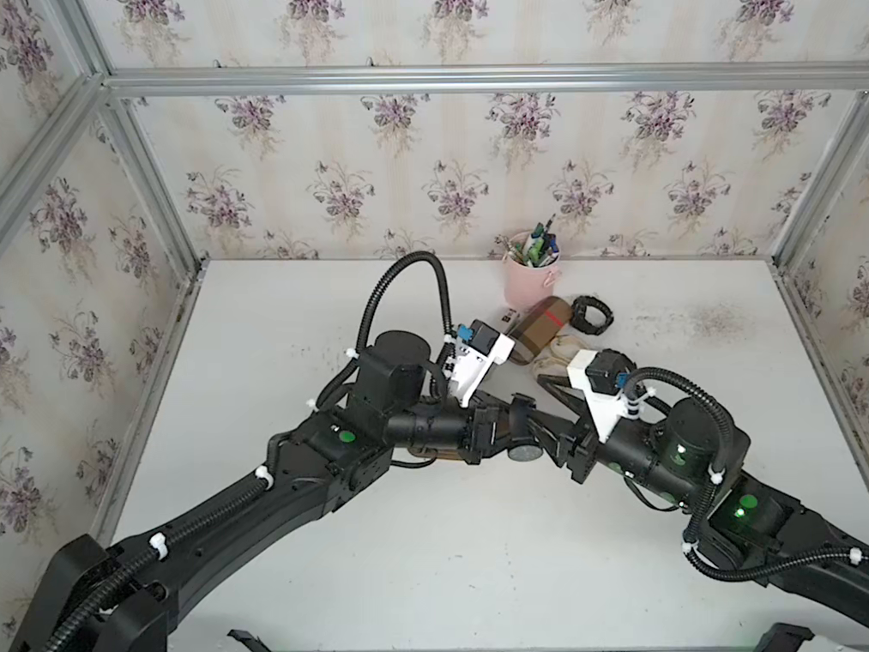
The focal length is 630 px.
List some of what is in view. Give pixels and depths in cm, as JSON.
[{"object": "pens in bucket", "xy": [540, 248], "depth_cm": 107.2}]
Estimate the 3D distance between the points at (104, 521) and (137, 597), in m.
0.641
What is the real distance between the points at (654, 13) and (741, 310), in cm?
53.8
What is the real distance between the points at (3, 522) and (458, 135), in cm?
84.3
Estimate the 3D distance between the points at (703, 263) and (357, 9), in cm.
78.7
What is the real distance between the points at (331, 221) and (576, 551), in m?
0.722
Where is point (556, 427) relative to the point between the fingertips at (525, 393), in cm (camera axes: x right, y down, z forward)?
2.6, 2.7, -6.4
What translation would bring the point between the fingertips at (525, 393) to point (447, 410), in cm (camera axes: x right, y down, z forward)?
-8.5, 1.4, -3.3
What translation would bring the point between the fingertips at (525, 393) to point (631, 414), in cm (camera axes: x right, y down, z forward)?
9.5, 1.0, -8.9
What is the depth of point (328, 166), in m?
1.105
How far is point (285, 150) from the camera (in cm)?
107.5
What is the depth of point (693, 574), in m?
0.848
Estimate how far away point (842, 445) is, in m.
0.975
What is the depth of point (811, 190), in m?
1.136
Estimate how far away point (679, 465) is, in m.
0.564
